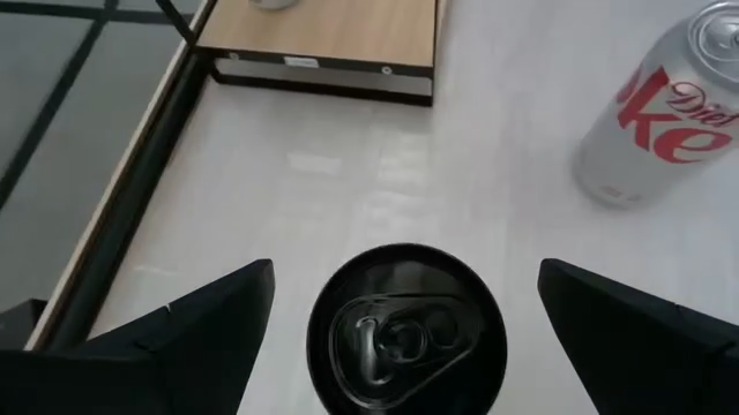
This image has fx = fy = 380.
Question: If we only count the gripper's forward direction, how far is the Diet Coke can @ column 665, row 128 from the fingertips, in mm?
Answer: About 97 millimeters.

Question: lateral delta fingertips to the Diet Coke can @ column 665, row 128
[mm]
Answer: Right: 140 millimeters.

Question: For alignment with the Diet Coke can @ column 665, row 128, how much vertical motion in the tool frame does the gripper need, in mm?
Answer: Up: 31 millimeters.

